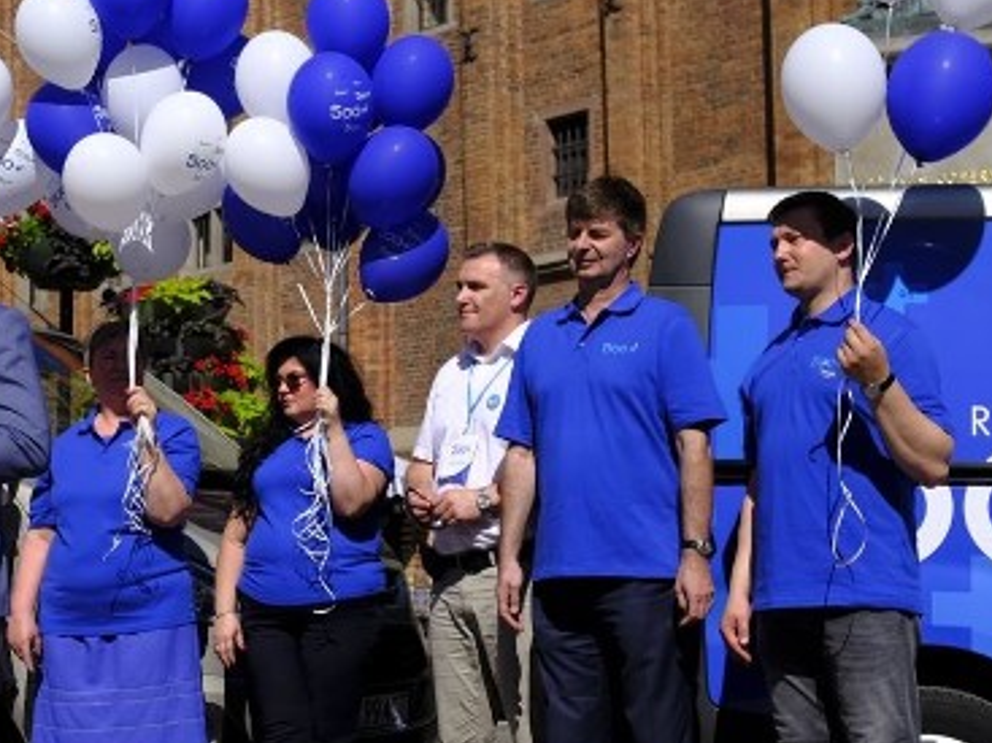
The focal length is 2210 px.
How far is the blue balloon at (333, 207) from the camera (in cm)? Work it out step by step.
Endpoints: (329, 166), (328, 250)
Actual size ≈ 32.4 cm
Apparent size = √((329 - 328)² + (250 - 166)²) = 84 px
Depth = focal length · actual size / apparent size = 2210 · 32.4 / 84 = 852.4 cm
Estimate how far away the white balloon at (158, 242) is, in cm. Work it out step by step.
Endpoints: (113, 247), (192, 247)
Actual size ≈ 30.7 cm
Apparent size = 192 - 113 = 79 px
Depth = focal length · actual size / apparent size = 2210 · 30.7 / 79 = 858.8 cm
